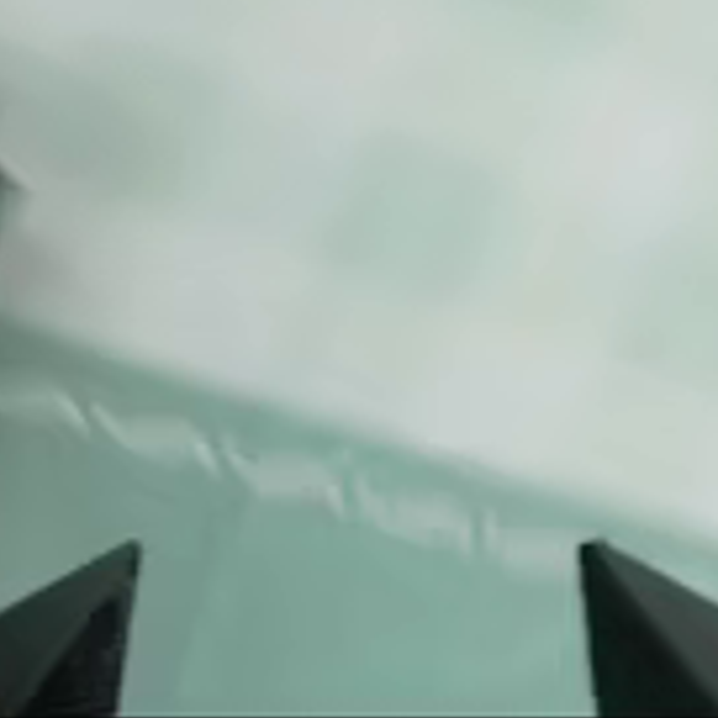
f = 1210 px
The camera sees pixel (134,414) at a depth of 0.335 m.
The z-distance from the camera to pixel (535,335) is 0.331 m.
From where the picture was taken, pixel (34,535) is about 0.337 m away.
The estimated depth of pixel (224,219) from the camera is 0.331 m.
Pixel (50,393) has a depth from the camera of 0.335 m.
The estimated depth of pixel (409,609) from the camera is 0.332 m.
